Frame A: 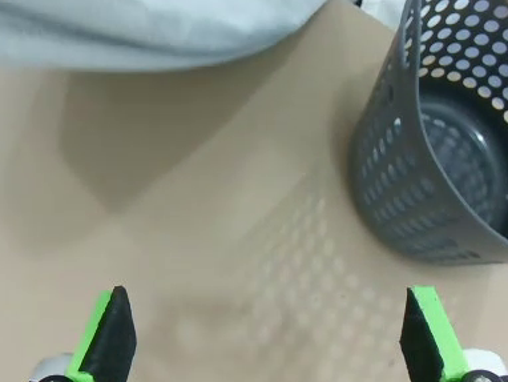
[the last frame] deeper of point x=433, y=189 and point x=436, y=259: Point x=436, y=259.
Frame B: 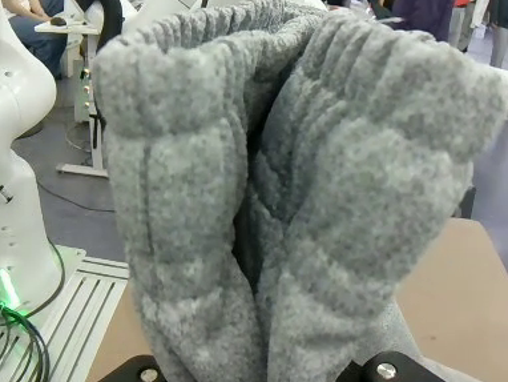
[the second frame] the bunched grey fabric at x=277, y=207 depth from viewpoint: 8.9 centimeters.
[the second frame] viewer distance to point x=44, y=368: 65.5 centimeters.
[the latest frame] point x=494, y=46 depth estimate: 387.9 centimeters.
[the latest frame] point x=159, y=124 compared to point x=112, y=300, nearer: Point x=159, y=124.
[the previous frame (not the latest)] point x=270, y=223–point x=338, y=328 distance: 11.9 centimeters.
